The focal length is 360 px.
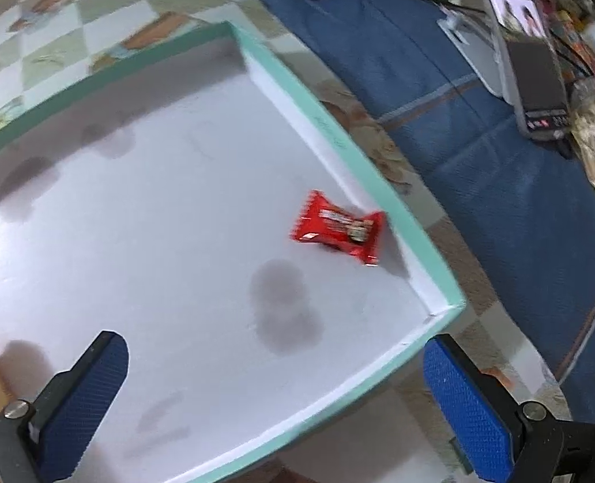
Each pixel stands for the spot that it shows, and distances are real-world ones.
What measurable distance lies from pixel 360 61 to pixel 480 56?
133 mm

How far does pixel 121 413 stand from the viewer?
14.6cm

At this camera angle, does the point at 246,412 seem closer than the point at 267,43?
Yes

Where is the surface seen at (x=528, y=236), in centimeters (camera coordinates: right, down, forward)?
(16.3, -0.2, 21.2)

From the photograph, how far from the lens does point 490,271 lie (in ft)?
0.651

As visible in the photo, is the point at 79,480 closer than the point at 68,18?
Yes

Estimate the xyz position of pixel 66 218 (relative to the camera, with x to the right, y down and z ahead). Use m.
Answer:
(-0.136, -0.013, 0.178)

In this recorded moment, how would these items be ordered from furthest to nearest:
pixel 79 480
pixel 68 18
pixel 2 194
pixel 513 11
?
pixel 68 18 > pixel 513 11 > pixel 2 194 > pixel 79 480

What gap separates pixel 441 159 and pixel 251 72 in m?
0.145

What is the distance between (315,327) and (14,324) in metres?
0.172

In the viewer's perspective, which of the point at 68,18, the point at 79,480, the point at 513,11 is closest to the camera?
the point at 79,480

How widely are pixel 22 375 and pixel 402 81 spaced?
0.325m

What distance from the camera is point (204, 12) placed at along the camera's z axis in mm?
253

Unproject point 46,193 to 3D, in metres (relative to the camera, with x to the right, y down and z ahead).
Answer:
(-0.157, -0.029, 0.181)

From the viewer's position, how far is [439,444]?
15.6 centimetres

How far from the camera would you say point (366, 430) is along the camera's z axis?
15.9 cm

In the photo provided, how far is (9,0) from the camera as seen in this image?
0.249 metres

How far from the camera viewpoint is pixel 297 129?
0.215 metres

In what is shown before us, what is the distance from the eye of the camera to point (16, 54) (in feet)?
0.740

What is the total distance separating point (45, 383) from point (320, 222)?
0.173 metres

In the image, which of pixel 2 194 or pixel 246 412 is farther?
pixel 2 194

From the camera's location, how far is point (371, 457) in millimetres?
153

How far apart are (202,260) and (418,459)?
15.7cm
